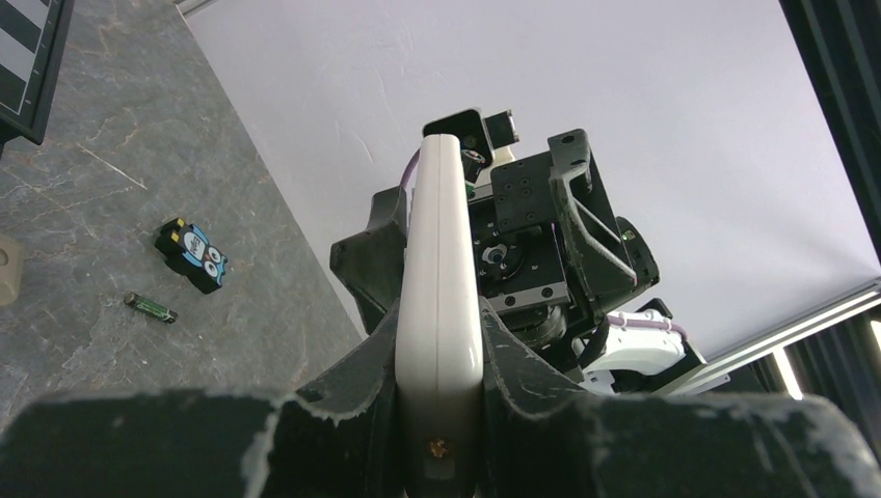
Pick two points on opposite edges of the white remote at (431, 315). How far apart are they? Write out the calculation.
True size ≈ 1.7 cm
Edge pixels: (398, 315), (479, 315)
Size in the image = 479 - 398 = 81 px
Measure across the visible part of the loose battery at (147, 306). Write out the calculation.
True size ≈ 4.1 cm
Edge pixels: (126, 296), (175, 319)
Size in the image = √((175 - 126)² + (319 - 296)²) = 54 px
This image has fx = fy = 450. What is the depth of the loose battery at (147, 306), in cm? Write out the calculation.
Depth = focal length × true size / size in the image = 450 × 4.1 / 54 = 34.2 cm
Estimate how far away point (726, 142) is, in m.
0.80
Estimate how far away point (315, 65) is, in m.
0.79
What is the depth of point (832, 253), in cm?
83.7
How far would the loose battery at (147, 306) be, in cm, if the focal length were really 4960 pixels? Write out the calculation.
Depth = focal length × true size / size in the image = 4960 × 4.1 / 54 = 376.6 cm
